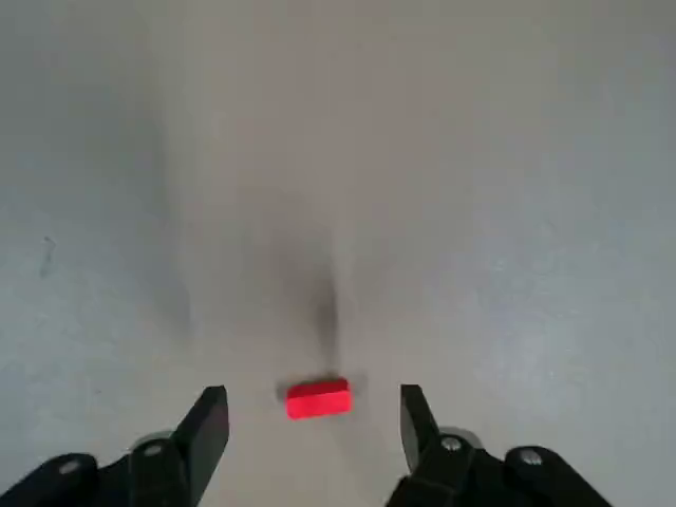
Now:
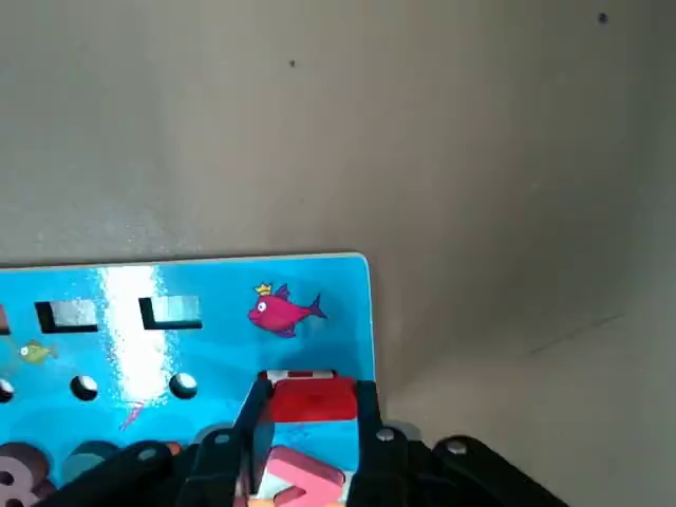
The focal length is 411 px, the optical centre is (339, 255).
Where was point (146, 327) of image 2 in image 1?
out of view
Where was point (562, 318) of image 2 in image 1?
out of view
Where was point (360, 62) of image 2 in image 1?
out of view
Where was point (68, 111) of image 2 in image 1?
out of view
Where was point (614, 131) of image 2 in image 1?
out of view
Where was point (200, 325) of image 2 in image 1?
out of view
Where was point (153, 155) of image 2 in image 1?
out of view
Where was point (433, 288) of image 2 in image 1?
out of view
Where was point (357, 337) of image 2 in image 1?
out of view
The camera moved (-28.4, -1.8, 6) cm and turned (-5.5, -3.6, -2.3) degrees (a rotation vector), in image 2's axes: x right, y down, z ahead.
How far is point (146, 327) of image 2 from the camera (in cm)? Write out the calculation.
Same point in image 1: out of view, so can't triangulate
Depth ≈ 16.7 cm
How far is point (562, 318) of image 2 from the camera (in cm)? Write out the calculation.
Same point in image 1: out of view, so can't triangulate
Depth ≈ 15.7 cm
